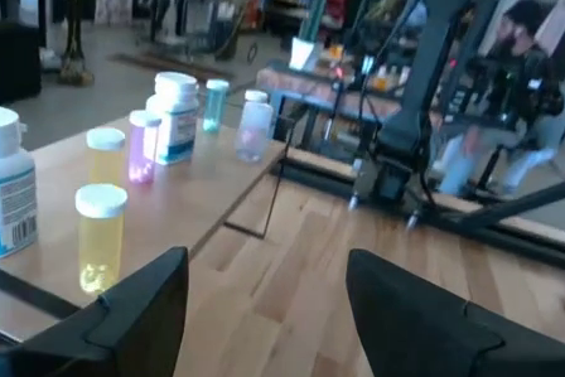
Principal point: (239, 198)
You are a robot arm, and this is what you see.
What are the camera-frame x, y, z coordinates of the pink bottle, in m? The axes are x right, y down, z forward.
(-0.078, -0.062, 0.335)
